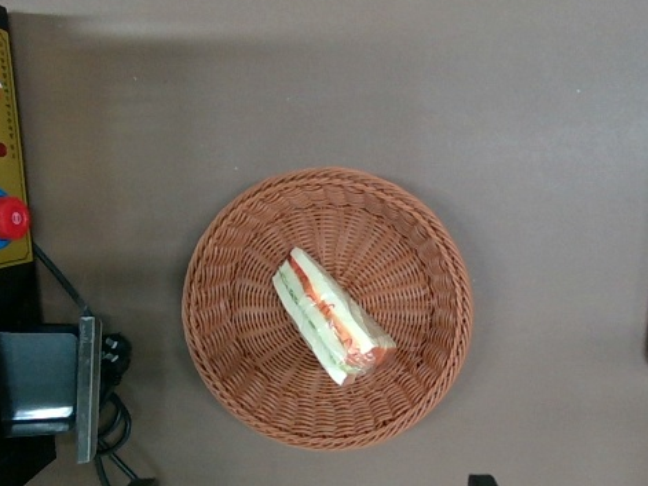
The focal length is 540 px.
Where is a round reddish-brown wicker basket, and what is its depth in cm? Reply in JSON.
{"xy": [244, 335], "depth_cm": 58.2}
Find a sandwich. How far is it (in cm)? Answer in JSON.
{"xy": [332, 317], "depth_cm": 49.2}
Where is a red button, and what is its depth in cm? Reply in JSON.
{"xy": [11, 218], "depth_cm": 51.1}
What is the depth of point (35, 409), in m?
0.541
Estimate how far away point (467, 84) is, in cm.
55.6
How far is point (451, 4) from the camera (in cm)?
54.3
